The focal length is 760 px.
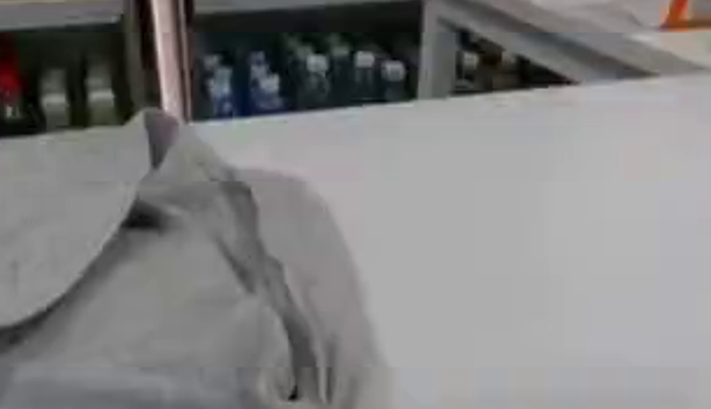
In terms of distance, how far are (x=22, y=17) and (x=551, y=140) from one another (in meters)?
0.870

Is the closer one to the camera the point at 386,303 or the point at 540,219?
the point at 386,303

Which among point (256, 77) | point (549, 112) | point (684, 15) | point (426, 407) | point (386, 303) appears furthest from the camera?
point (256, 77)

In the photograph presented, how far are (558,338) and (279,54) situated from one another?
3.532 feet

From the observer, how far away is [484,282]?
12.23 inches

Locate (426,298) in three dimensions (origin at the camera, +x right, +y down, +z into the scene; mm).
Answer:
(27, 37, 296)

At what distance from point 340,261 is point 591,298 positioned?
10.1 centimetres

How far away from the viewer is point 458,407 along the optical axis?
0.242 m

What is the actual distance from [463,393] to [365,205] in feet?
0.429

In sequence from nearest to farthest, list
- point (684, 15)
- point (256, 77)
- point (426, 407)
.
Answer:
point (426, 407) < point (684, 15) < point (256, 77)

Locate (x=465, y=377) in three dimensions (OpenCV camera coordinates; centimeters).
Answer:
(3.7, 5.9, 25.6)

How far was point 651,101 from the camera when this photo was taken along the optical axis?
0.531m

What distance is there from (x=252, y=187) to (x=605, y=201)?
17.4 centimetres

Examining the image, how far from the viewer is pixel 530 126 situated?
1.533ft

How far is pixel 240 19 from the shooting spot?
1330 millimetres

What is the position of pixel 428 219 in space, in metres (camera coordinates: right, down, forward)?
(0.033, 0.008, 0.352)

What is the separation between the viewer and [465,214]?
36.1 cm

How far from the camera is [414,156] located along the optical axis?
0.415 m

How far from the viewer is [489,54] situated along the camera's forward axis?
1.389 metres

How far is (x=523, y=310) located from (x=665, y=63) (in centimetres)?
43.2

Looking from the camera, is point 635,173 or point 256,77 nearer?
point 635,173

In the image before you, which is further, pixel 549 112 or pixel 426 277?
pixel 549 112

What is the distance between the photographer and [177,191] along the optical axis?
34.5 centimetres
